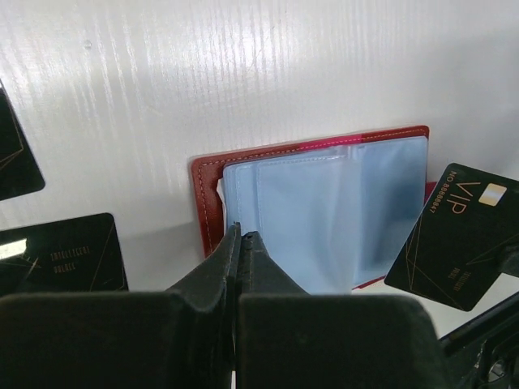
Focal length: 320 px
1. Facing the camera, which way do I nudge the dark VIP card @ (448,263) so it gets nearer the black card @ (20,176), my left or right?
right
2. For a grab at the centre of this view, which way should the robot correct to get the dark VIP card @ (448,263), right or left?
right
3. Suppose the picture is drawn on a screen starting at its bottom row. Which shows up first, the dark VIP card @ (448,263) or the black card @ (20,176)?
the dark VIP card
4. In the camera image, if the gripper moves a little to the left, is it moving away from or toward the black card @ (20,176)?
toward
